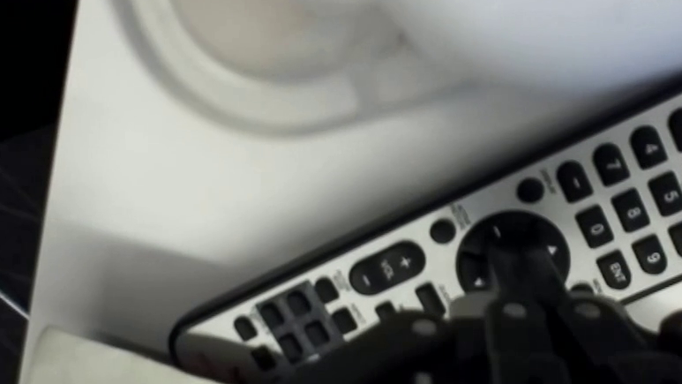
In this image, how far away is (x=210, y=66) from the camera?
0.176 metres

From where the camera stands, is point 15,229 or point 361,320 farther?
point 15,229

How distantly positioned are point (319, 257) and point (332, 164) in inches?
1.01

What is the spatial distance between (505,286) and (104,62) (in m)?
0.120

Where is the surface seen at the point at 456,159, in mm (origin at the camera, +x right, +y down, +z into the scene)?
(32, -9, 176)

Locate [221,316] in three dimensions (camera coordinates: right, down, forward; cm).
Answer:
(-3.3, 3.5, 18.4)

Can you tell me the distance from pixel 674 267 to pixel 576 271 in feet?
0.088

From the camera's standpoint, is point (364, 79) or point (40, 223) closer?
point (364, 79)

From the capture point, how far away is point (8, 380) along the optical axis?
106.2cm

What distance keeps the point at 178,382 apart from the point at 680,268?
0.456 ft

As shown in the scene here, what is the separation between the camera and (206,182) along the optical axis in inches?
7.29

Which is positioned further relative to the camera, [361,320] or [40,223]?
[40,223]

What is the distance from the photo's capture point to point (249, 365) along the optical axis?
0.187m

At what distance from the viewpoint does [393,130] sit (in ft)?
0.575

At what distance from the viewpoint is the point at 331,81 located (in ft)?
0.568

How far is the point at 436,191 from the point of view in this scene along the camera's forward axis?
17.9cm

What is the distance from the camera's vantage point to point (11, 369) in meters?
1.054
